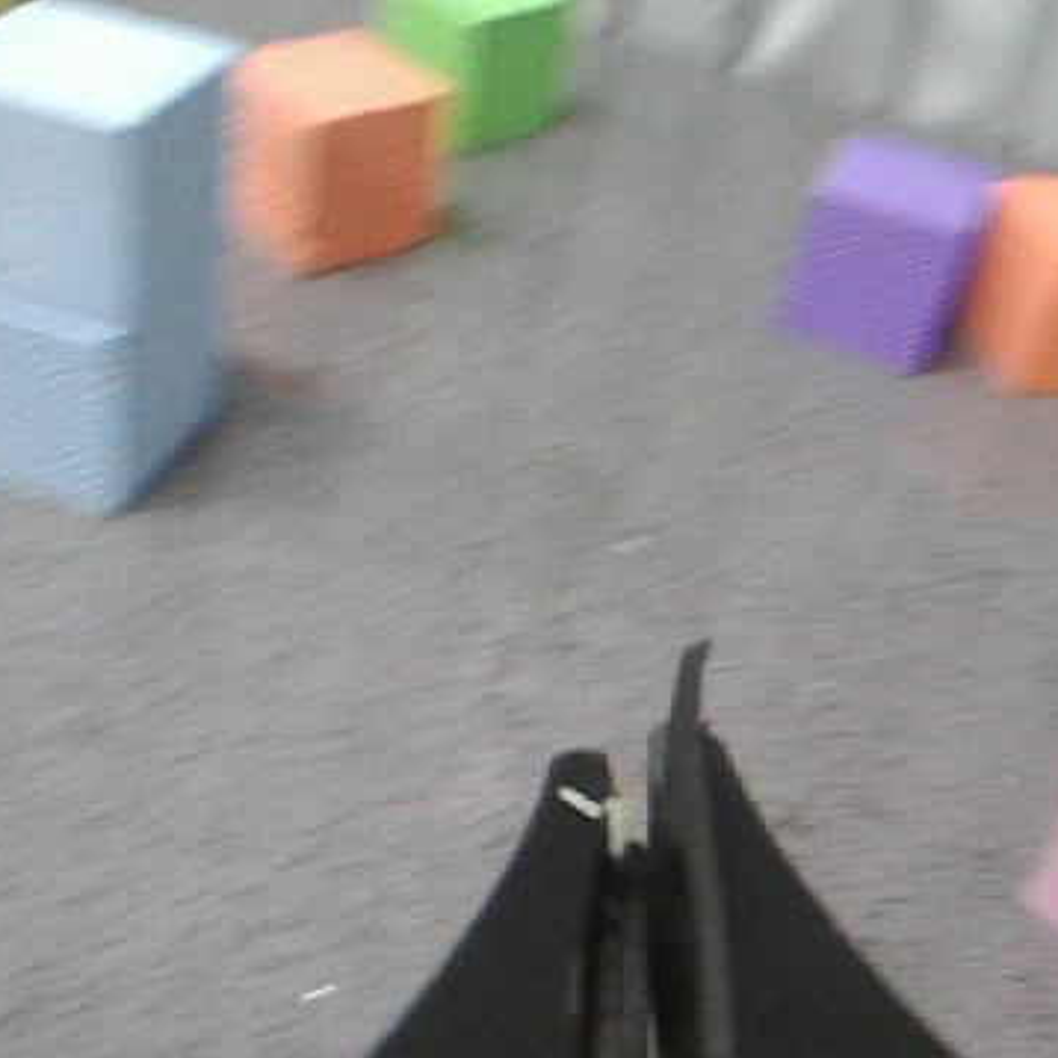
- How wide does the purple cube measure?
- 6.4 cm
